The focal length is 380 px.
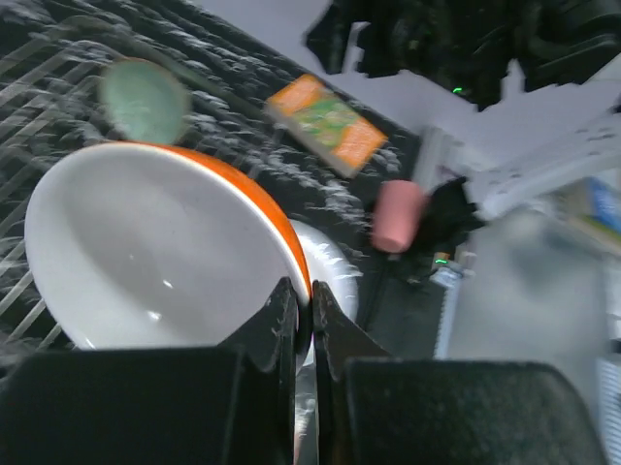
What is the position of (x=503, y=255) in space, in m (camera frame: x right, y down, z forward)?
(0.378, 0.038, 0.743)

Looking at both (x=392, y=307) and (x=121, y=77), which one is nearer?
(x=121, y=77)

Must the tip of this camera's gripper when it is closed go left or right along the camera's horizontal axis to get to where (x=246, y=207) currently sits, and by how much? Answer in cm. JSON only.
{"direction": "left", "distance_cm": 1.8}

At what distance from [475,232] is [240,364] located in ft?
2.544

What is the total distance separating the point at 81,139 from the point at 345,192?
16.29 inches

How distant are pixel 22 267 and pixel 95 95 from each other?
11.11 inches

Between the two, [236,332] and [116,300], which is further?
[116,300]

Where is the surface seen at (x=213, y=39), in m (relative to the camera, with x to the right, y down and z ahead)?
(-0.185, -0.373, 0.710)

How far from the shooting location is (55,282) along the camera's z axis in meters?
0.140

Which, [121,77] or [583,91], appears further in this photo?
[583,91]

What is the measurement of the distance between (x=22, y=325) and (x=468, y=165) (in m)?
0.823

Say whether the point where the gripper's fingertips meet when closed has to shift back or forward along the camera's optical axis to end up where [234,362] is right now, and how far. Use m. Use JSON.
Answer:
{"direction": "back", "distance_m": 0.109}

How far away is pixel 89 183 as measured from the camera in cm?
13.4

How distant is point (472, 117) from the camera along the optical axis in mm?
802

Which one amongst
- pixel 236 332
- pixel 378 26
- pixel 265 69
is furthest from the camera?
pixel 265 69

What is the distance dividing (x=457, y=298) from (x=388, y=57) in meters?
0.443

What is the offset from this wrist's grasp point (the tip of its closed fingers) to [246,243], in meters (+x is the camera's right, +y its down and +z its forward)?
(-0.026, -0.016, 0.011)

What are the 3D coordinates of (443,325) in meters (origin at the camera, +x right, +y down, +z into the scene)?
(0.216, 0.147, 0.616)

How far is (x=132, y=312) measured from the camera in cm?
16.1

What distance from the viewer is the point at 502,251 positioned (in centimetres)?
74.7

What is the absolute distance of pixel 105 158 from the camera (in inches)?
5.10

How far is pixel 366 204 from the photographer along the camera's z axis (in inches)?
26.48

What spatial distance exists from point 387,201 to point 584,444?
0.614 metres

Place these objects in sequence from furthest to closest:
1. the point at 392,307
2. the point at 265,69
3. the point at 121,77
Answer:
the point at 265,69, the point at 392,307, the point at 121,77

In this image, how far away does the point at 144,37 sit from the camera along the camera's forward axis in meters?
0.649

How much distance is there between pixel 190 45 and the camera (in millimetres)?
682

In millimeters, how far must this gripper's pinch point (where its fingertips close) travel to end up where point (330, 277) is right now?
396
